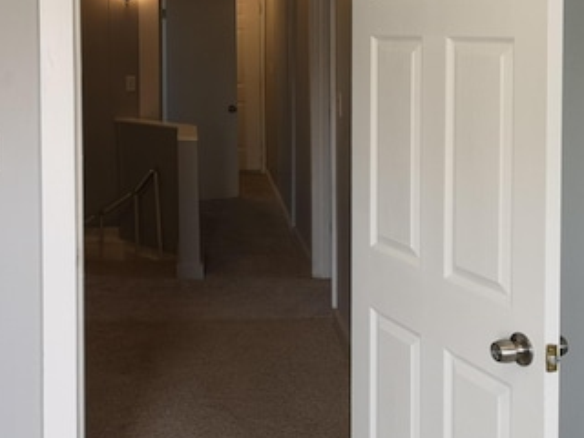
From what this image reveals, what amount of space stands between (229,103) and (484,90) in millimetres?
11185

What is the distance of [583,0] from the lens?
164 inches

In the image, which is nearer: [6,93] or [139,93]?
[6,93]

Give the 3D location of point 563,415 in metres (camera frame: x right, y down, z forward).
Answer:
(0.76, 0.55, 4.29)

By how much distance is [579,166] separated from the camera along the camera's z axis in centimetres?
421

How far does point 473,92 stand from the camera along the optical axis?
3381 mm

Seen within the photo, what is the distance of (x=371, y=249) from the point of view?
157 inches

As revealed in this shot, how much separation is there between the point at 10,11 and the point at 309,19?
17.9ft

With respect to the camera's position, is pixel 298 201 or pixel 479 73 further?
pixel 298 201

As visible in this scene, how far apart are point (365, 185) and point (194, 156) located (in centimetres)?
541

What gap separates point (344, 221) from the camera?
26.2ft

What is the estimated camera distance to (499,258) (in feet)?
10.7

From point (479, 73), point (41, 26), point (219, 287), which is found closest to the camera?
point (479, 73)

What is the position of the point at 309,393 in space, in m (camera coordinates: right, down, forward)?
(0.07, 0.74, 6.40)

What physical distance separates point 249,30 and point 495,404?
1359 centimetres

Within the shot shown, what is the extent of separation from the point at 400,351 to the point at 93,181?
8.16 meters

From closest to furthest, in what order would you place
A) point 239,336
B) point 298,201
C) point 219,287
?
point 239,336
point 219,287
point 298,201

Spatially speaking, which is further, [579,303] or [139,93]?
[139,93]

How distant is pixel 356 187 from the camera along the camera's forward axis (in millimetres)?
4087

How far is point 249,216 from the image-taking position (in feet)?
41.6

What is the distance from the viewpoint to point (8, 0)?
4091 millimetres

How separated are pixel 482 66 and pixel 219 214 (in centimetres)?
960

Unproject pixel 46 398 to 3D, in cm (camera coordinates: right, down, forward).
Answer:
(-69, 51, 420)
